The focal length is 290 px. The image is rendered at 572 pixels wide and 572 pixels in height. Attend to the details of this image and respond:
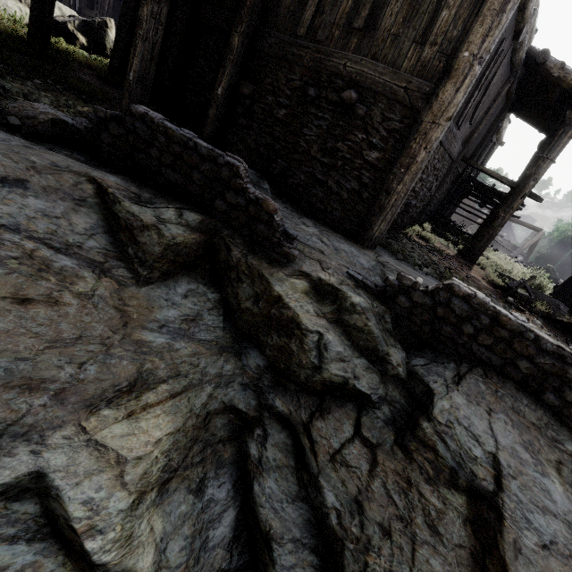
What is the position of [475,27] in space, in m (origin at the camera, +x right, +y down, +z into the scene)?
(2.96, -4.03, 4.45)

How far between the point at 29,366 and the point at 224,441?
7.15 ft

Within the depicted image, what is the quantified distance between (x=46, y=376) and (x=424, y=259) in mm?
7310

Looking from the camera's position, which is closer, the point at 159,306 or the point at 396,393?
the point at 159,306

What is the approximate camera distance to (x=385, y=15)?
5.13m

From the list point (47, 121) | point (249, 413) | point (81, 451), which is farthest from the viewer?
point (47, 121)

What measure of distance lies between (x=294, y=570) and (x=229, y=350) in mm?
2385

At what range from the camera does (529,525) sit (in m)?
2.75

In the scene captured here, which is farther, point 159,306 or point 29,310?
point 159,306

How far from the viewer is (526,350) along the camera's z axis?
343 cm

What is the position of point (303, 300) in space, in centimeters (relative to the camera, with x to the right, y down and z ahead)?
(22, 19, 359)

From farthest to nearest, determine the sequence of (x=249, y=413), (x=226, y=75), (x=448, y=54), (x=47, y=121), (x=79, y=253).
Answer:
(x=226, y=75) > (x=448, y=54) > (x=47, y=121) > (x=249, y=413) > (x=79, y=253)

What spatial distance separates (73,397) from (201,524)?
183 centimetres

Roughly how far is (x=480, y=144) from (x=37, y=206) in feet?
42.9

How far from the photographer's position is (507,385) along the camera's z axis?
354 centimetres

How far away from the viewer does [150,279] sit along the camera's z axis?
128 inches

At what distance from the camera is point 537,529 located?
2.74 metres

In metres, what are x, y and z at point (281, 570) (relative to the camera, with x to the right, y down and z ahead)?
(-0.05, 2.95, 2.96)

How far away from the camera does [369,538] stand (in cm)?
290

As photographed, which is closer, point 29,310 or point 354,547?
point 29,310

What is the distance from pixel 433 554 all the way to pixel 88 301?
13.4 feet

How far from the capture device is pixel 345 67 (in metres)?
5.61

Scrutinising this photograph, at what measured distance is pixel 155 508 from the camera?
8.41 feet
